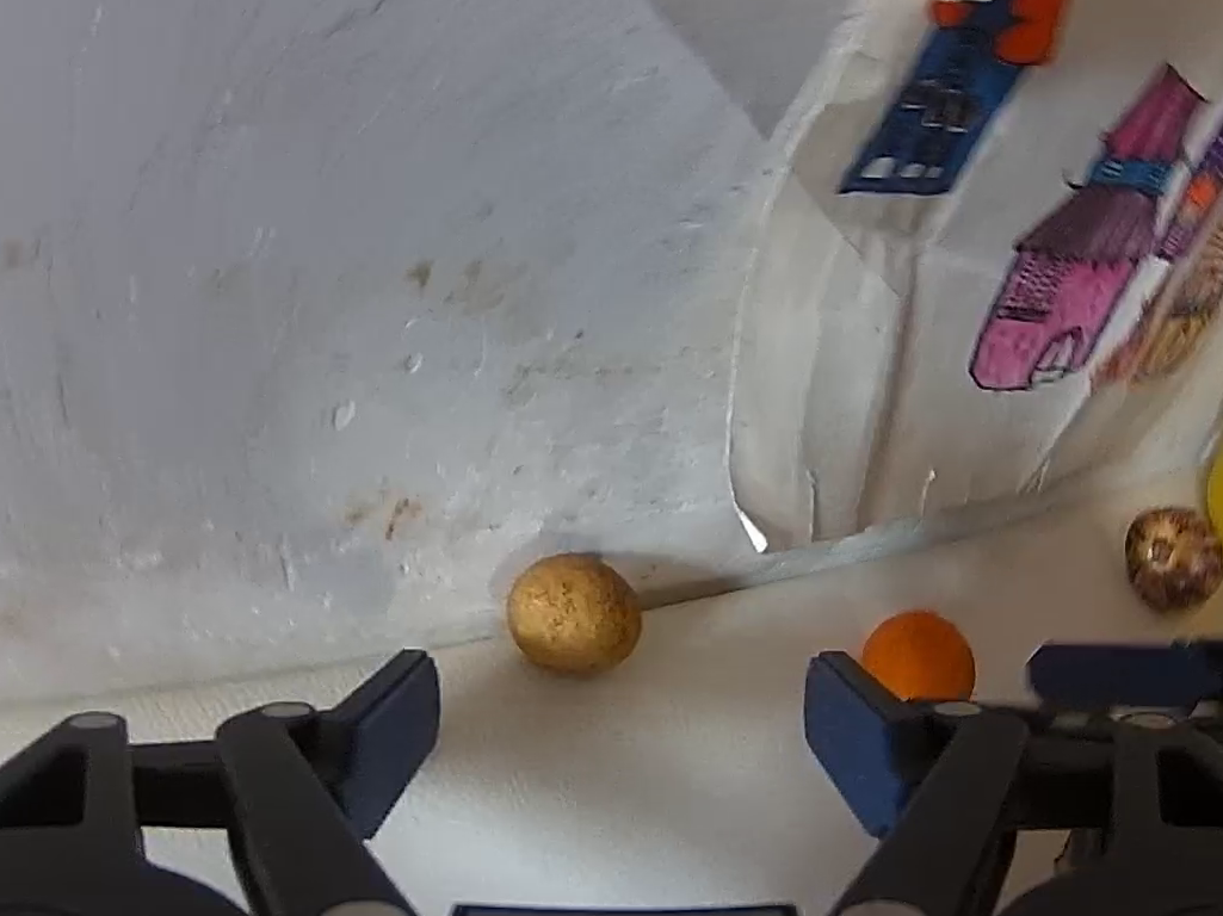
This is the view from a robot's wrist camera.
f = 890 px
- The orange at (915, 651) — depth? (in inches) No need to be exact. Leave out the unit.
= 9
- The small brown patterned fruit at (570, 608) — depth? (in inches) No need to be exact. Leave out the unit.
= 7
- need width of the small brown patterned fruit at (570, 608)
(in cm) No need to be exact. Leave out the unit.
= 3
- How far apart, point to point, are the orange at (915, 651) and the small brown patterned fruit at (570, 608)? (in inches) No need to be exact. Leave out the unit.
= 4
